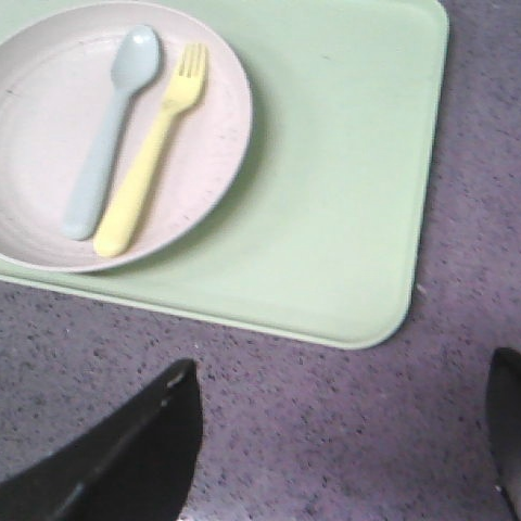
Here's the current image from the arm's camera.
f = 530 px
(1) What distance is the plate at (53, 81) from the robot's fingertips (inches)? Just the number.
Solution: 14.4
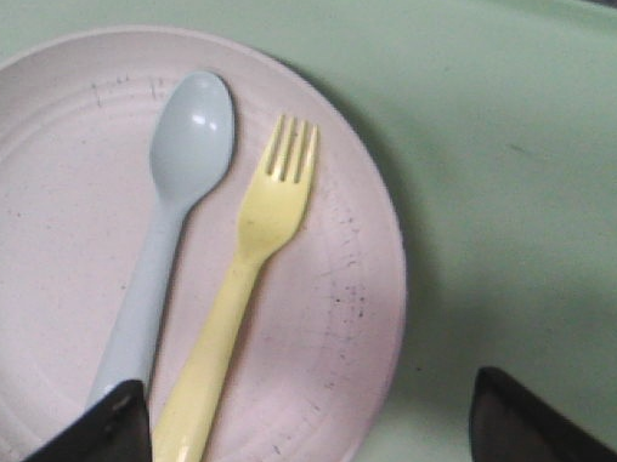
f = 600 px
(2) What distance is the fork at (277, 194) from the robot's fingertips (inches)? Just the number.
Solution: 5.1
